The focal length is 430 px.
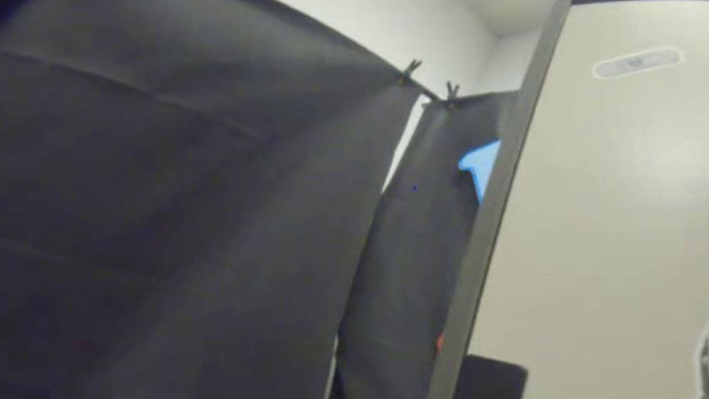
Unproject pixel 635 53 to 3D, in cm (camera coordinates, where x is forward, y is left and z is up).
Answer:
(23.3, -17.2, 13.0)

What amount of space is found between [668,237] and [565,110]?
0.401 ft

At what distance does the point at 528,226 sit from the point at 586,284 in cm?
5.1

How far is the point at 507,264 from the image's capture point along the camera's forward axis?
0.21m

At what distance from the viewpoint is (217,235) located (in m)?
0.97

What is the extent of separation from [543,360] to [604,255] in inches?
2.53

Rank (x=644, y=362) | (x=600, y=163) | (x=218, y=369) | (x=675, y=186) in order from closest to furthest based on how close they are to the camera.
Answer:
(x=644, y=362) → (x=675, y=186) → (x=600, y=163) → (x=218, y=369)

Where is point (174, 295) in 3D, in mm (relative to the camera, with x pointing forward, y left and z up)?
(878, 418, -198)

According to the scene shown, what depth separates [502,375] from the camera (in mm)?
143

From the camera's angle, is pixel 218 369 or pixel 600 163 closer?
pixel 600 163

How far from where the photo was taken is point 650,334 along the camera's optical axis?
0.443 ft

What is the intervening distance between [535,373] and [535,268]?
0.06 m

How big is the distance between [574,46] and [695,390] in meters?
0.28

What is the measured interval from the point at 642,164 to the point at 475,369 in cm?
14.6

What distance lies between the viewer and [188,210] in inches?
38.88

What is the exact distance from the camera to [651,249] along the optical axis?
0.15 meters

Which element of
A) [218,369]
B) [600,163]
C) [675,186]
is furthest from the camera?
[218,369]

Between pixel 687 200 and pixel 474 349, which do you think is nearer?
pixel 687 200

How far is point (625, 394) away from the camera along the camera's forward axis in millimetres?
128

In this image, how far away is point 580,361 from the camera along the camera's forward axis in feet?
0.49

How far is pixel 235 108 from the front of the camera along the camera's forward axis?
1.14 m

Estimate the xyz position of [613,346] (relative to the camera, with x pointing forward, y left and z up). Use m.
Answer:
(0.144, -0.109, -0.069)

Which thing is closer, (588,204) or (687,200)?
(687,200)
